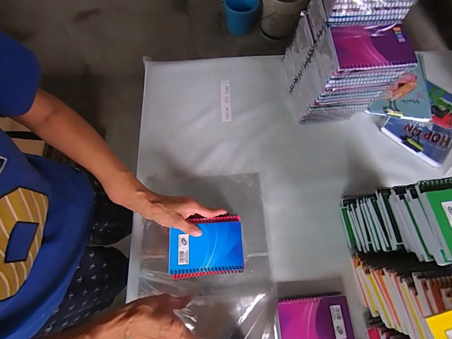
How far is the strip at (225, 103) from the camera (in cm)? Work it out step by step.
Opposite edges: (224, 80), (226, 122)
Physical size ≈ 10.6 cm
Size in the image = sqrt((226 - 224)^2 + (122 - 80)^2) = 42 px
Focal length ≈ 230 px
Distance from the camera = focal length * physical size / size in the image = 230 * 10.6 / 42 = 58.0 cm
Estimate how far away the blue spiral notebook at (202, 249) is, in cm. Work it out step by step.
Opposite edges: (168, 248), (242, 248)
Physical size ≈ 13.4 cm
Size in the image = 242 - 168 = 74 px
Distance from the camera = focal length * physical size / size in the image = 230 * 13.4 / 74 = 41.6 cm
